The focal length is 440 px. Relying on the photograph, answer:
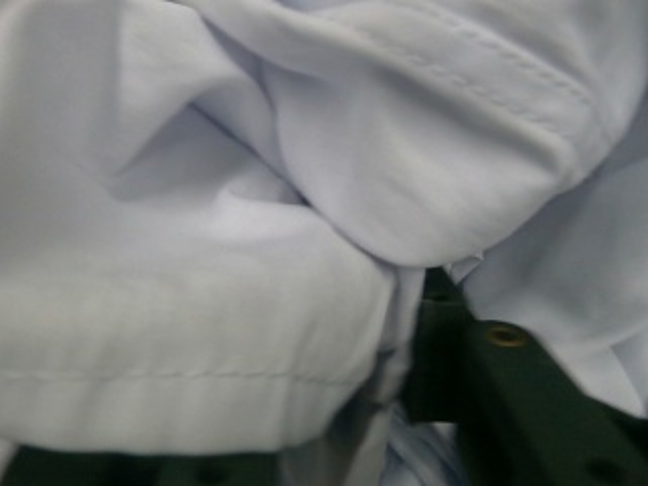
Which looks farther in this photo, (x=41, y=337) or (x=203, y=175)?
(x=203, y=175)

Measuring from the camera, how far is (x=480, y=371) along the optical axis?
0.227 feet

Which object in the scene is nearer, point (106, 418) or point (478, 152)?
point (106, 418)

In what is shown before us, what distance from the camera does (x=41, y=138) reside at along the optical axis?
0.233 ft

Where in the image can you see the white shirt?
[205, 252]

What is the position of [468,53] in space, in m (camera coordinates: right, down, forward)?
(0.025, -0.032, 0.076)

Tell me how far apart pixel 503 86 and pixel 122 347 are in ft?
0.250

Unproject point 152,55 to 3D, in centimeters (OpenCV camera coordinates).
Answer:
(-3.1, -3.4, 7.7)

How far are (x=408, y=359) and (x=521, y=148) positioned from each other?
4.4 cm

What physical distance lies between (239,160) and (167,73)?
2.1 cm

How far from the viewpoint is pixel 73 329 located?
6.3 centimetres

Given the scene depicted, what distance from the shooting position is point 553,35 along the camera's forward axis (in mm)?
78

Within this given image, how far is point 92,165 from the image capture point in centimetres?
7.5

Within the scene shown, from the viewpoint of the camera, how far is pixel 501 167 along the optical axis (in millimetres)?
82

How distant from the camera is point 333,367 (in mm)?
77

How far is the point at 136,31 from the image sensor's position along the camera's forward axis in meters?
0.076
